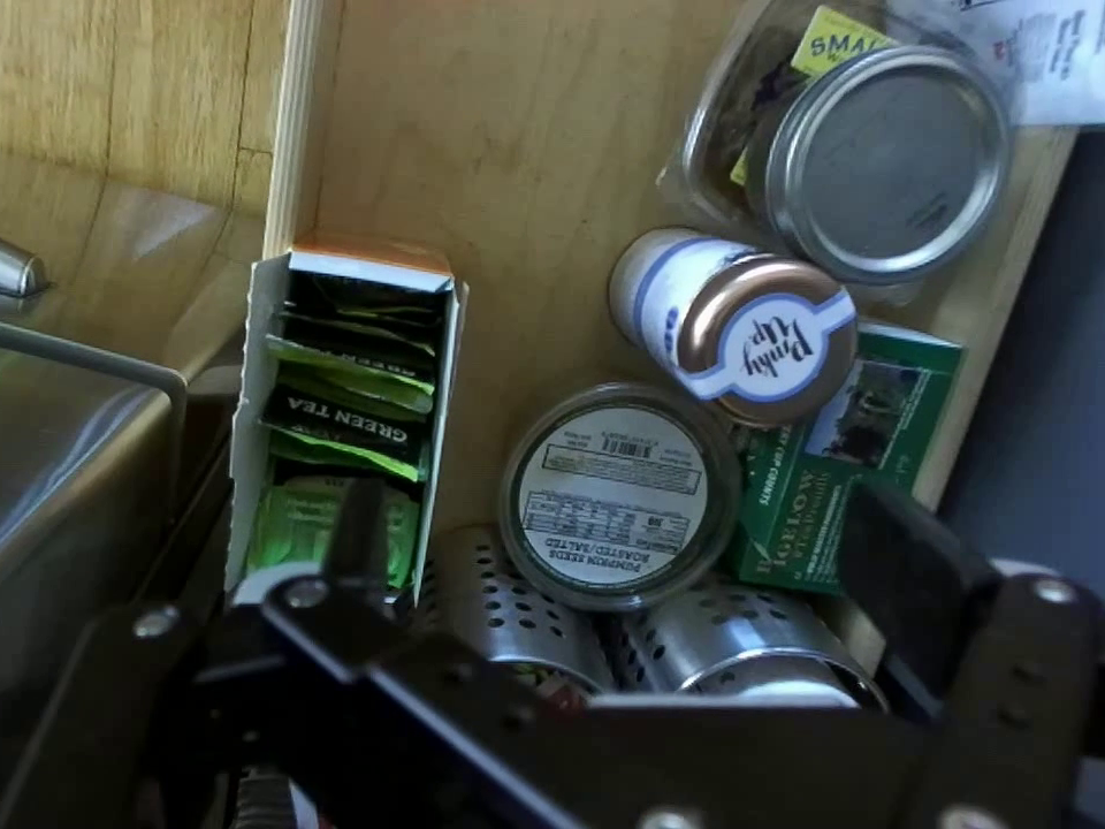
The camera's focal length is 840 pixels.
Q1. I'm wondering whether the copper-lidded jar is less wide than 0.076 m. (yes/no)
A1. Yes.

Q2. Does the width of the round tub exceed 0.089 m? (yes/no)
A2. Yes.

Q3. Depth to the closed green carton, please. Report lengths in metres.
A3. Roughly 0.403 m.

